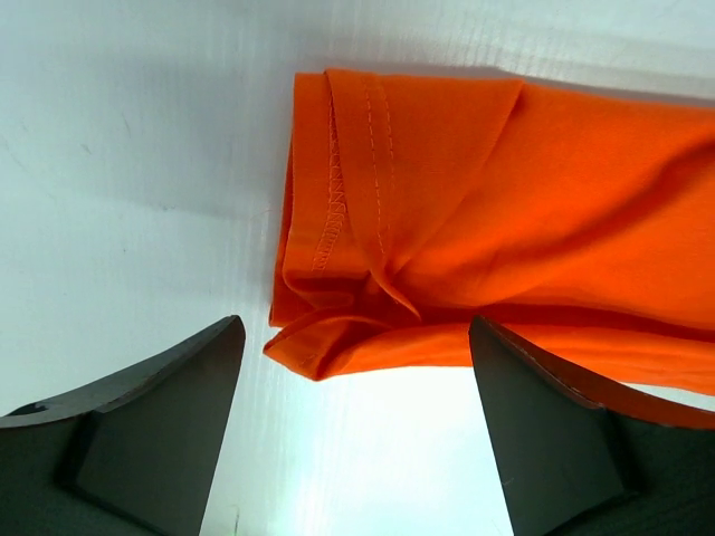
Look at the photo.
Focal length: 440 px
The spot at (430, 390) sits 229 mm from the camera.
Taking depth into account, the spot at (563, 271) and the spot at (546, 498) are 106 mm apart.
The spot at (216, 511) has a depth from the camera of 286 mm.
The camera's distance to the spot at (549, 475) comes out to 89 mm.
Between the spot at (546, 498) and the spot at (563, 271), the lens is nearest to the spot at (546, 498).
